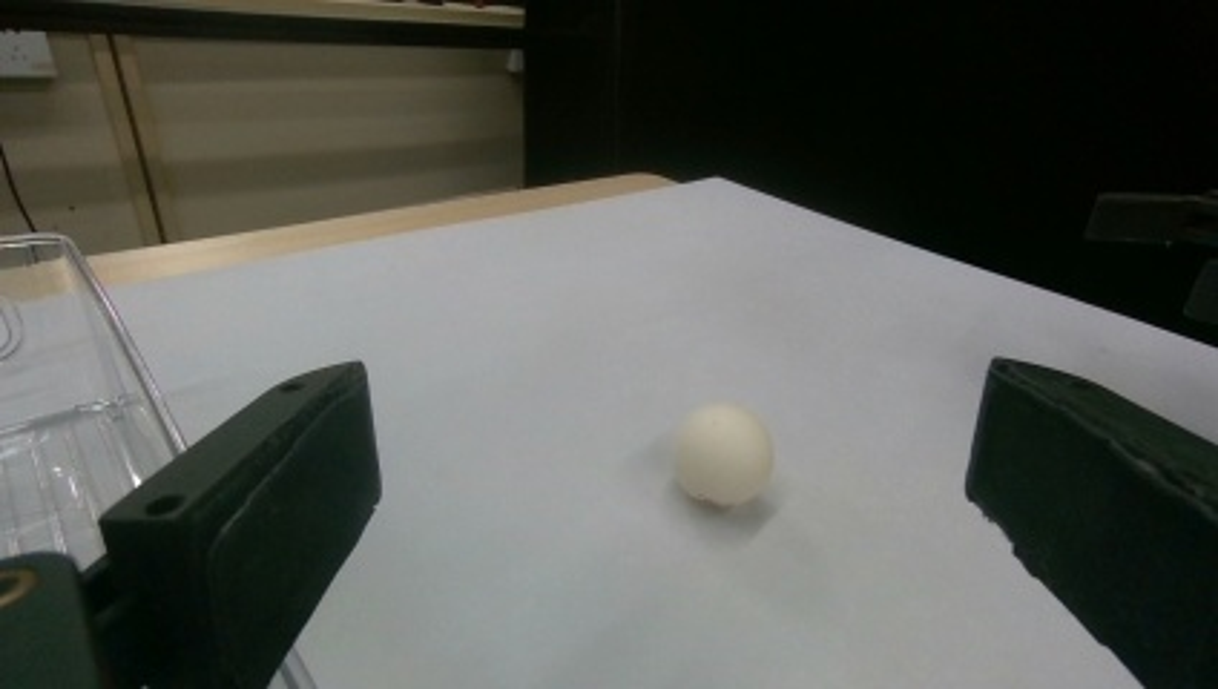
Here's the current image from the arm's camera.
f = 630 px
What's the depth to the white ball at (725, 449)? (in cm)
22.8 cm

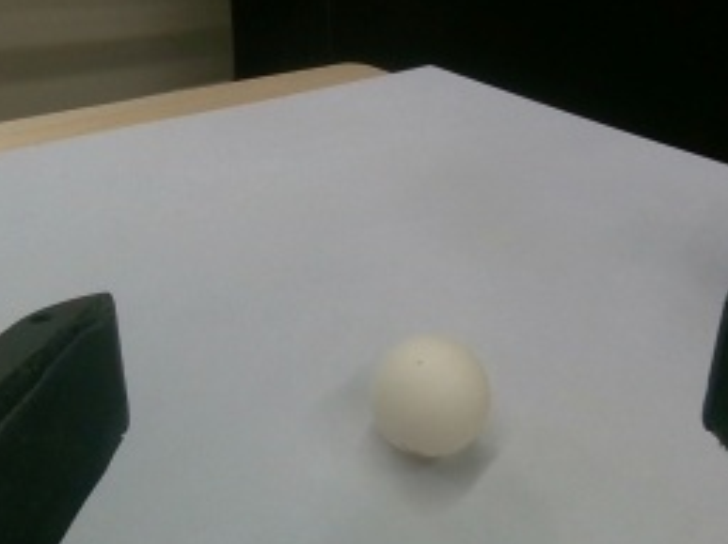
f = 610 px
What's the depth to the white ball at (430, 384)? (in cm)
18.9 cm

